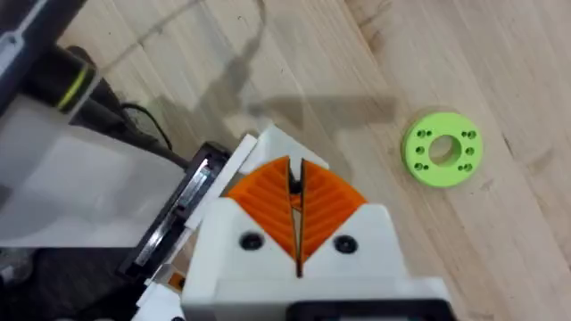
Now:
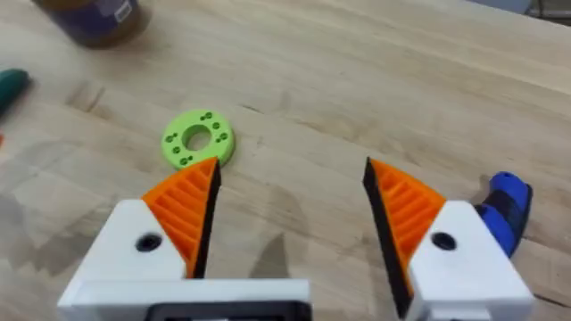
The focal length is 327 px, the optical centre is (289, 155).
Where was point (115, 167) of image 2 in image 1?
hidden
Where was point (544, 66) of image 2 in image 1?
out of view
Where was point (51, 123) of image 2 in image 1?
hidden
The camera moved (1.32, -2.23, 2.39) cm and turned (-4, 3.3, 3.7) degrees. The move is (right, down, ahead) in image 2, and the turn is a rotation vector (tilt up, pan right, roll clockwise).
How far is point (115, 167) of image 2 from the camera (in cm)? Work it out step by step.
Match in image 1: hidden, so can't triangulate
Depth by eye ≈ 31.6 cm
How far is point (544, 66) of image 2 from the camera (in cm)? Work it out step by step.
Match in image 1: out of view, so can't triangulate
Depth by eye ≈ 36.0 cm
